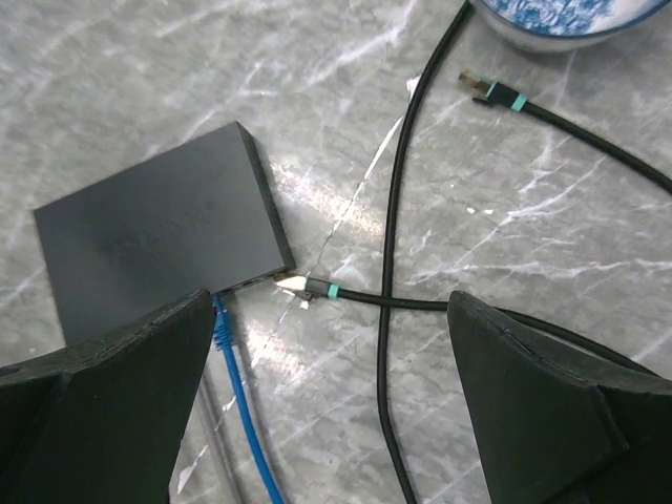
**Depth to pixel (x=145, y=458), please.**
3.9 inches

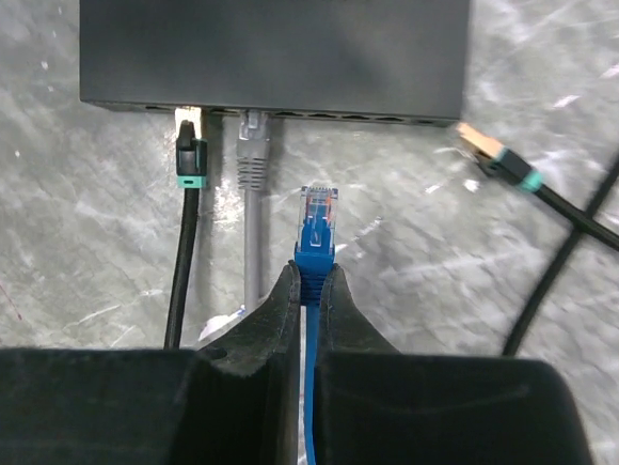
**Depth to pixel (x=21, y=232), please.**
8.4 inches

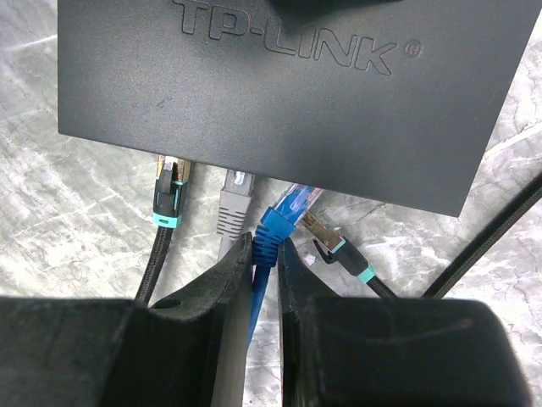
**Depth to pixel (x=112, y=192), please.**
6.3 inches

